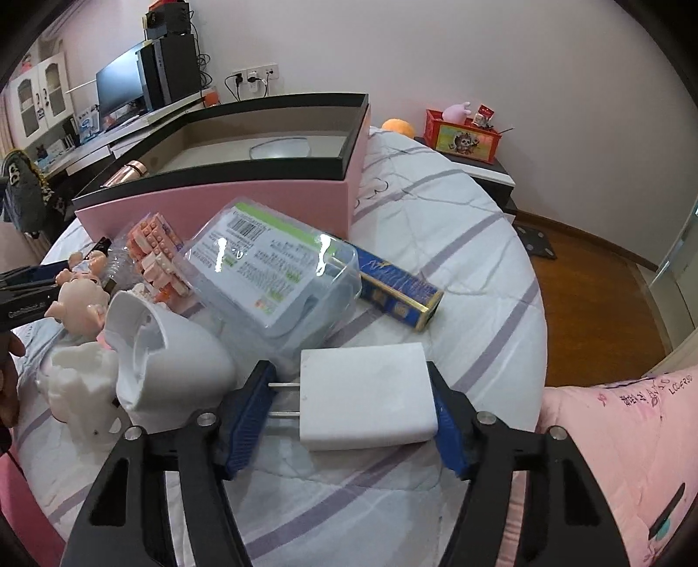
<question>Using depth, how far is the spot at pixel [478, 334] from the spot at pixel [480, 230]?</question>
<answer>approx 9.3 centimeters</answer>
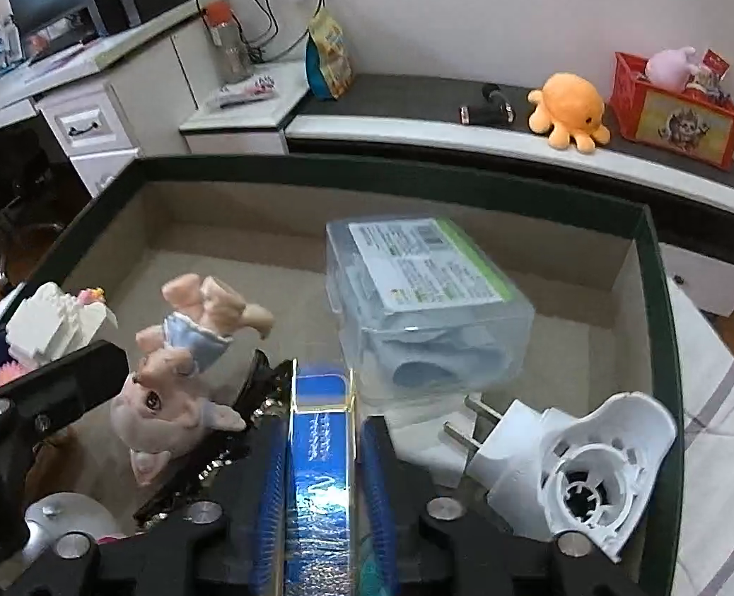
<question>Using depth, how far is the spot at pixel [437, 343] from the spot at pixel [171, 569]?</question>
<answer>approx 10.6 centimeters</answer>
